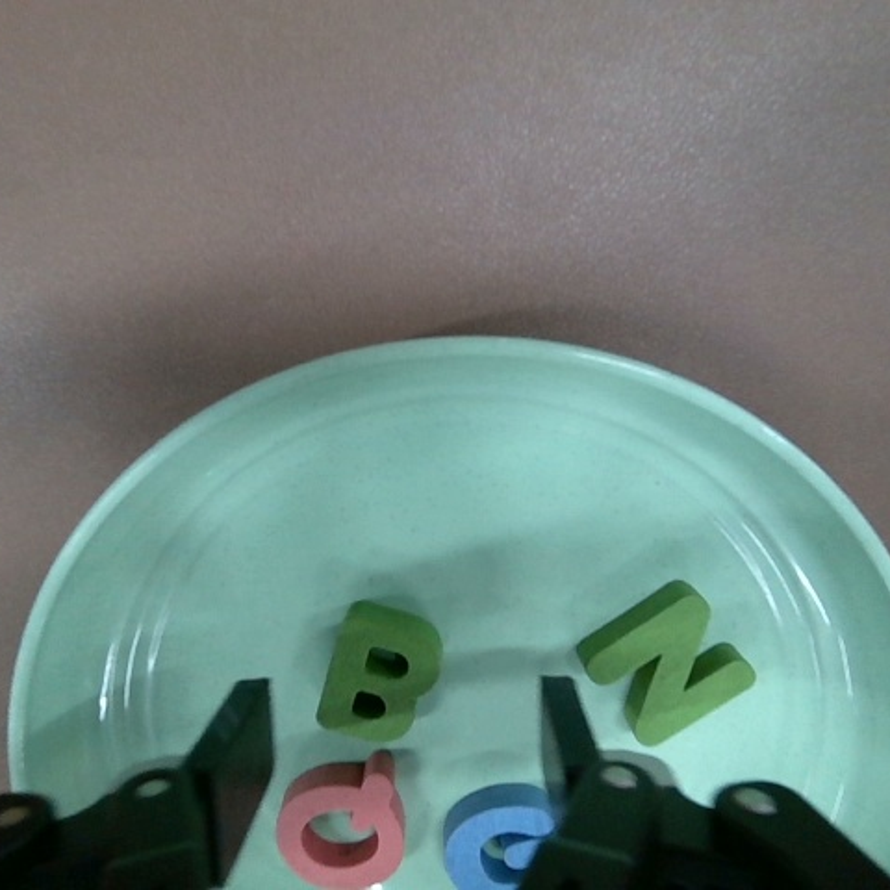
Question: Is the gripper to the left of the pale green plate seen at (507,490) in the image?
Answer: Yes.

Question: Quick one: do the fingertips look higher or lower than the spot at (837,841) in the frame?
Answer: Higher.

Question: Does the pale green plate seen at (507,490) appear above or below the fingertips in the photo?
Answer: Above.

